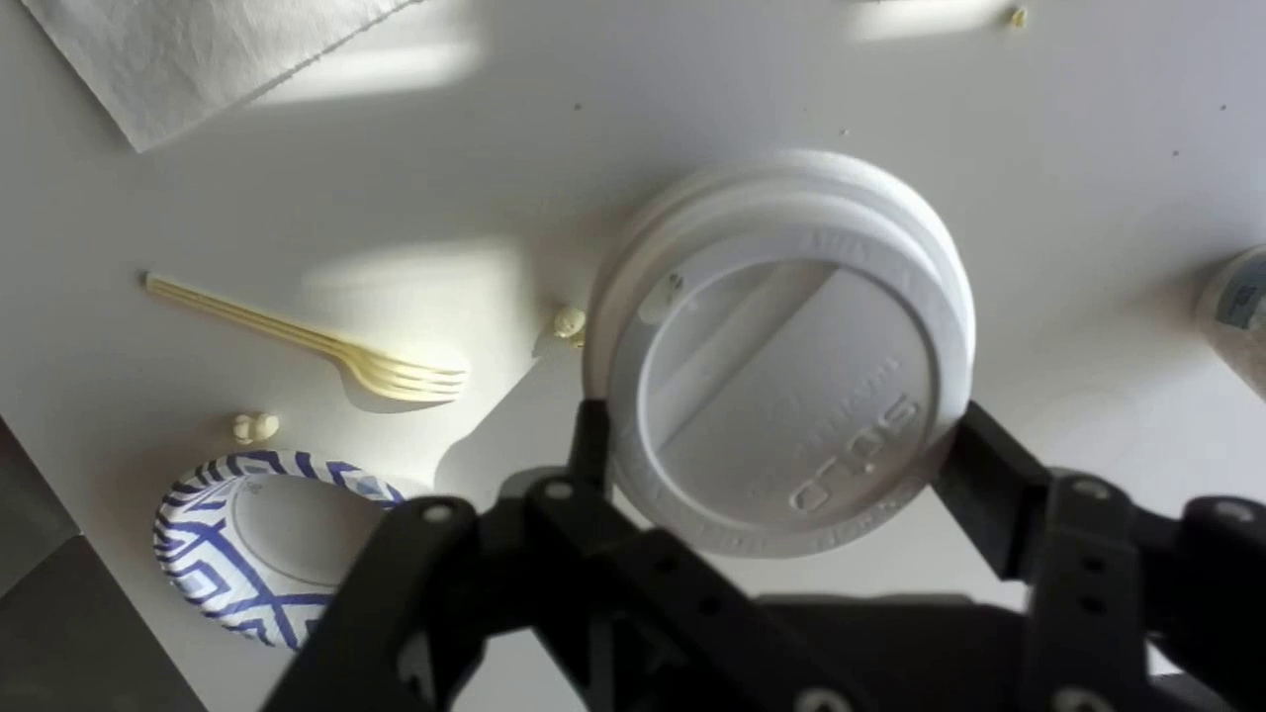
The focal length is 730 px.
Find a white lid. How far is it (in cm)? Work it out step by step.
Pixel: (782, 375)
Edge pixels: (779, 154), (779, 558)
Span in pixels = 558 - 154 = 404 px
Physical span ≈ 9.0 cm
Distance = focal length · physical span / span in pixels = 730 · 9.0 / 404 = 16.3 cm
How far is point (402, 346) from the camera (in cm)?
36.1
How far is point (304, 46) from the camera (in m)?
0.287
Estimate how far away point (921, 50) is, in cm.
29.2
